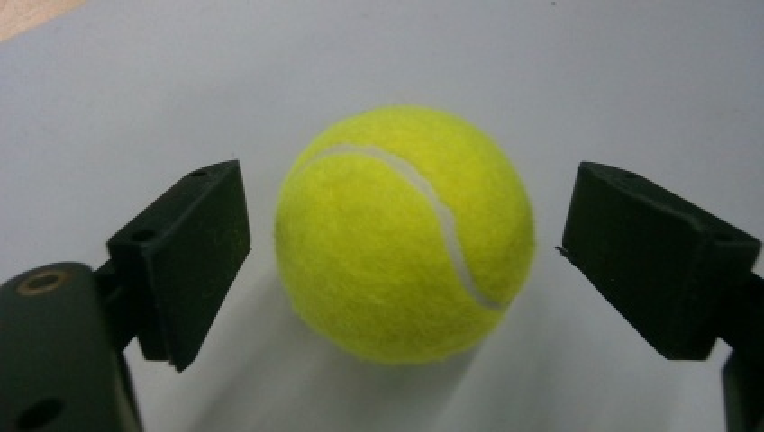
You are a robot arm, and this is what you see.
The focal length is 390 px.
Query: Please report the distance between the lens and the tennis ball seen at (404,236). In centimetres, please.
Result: The depth of the tennis ball seen at (404,236) is 7.4 cm.
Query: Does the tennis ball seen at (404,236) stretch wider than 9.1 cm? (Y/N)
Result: N
